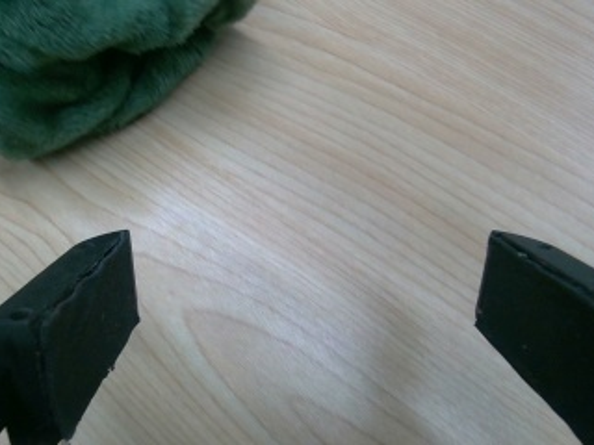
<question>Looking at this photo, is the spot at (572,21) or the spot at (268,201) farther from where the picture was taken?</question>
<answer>spot at (572,21)</answer>
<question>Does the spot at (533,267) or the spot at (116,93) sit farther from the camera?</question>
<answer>spot at (116,93)</answer>
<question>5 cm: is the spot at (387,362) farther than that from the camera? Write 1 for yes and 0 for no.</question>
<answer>1</answer>
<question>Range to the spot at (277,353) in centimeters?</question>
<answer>11.8</answer>
